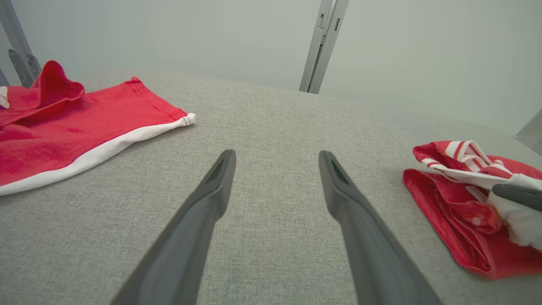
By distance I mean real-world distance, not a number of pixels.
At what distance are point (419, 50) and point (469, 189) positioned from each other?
0.674 metres

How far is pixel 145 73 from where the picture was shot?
0.408m

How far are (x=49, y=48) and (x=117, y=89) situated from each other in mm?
714

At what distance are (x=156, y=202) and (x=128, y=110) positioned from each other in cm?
16.5

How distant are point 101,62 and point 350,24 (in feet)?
2.822

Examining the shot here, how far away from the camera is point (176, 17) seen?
2.084ft

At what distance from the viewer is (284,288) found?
15.9 cm

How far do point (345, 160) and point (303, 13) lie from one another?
552mm

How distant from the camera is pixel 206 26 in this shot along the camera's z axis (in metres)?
0.652

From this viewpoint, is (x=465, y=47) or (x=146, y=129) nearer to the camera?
(x=146, y=129)

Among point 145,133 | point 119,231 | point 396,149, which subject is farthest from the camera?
point 396,149

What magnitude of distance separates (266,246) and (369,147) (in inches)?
8.44

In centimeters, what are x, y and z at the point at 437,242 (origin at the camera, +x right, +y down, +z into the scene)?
(17.1, 10.0, 20.5)

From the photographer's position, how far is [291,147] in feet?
0.910

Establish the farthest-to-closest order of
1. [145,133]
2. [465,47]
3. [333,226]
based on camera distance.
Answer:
[465,47], [145,133], [333,226]

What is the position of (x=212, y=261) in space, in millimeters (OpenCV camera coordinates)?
(-47, 94, 164)

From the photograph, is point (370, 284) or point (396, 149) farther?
point (396, 149)

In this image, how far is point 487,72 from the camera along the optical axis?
72.2cm

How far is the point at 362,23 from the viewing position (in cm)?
64.1

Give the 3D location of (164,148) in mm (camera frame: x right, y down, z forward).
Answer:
(-124, 4, 241)

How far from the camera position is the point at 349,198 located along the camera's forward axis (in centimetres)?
7.8

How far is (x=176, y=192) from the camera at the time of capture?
0.202 m

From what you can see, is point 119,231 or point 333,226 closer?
point 119,231
